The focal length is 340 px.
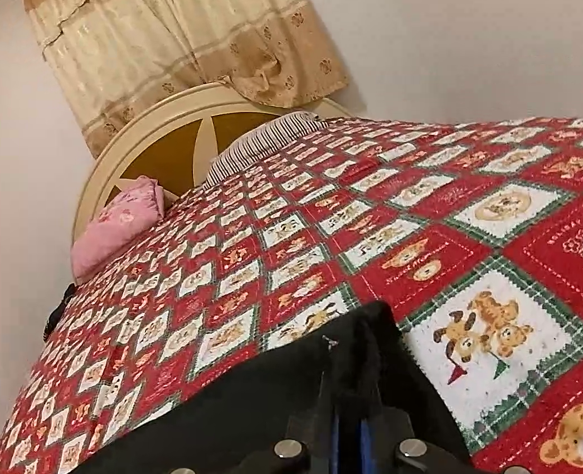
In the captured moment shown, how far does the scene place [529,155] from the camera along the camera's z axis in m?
0.309

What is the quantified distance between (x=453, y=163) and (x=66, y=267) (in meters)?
2.256

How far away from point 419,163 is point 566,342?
0.460m

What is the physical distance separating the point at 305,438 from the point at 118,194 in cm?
193.1

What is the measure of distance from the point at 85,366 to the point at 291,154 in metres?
0.966

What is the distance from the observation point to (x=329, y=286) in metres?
0.295

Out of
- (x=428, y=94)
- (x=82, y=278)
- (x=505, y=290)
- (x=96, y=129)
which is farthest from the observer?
(x=428, y=94)

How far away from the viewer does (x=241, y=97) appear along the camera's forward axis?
173.8 cm

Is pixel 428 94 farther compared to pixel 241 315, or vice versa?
pixel 428 94

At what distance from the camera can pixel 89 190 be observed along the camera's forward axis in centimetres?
176.2

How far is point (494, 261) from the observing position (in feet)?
0.609

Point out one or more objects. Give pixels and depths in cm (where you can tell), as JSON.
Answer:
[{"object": "round cream headboard", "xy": [162, 140], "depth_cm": 174.8}, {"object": "striped pillow", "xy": [262, 140], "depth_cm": 152.1}, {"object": "curtain", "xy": [184, 29], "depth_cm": 160.0}, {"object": "pink pillow", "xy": [123, 230], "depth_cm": 147.7}, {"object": "pants", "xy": [229, 408]}]

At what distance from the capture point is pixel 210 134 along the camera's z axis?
1.780 m

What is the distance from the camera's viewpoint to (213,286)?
54.7cm

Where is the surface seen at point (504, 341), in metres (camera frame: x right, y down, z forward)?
(0.102, 0.048, 0.136)

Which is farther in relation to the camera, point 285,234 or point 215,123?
point 215,123

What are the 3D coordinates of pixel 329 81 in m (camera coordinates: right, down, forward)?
(0.180, -0.868, 1.749)

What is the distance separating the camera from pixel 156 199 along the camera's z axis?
1.604m
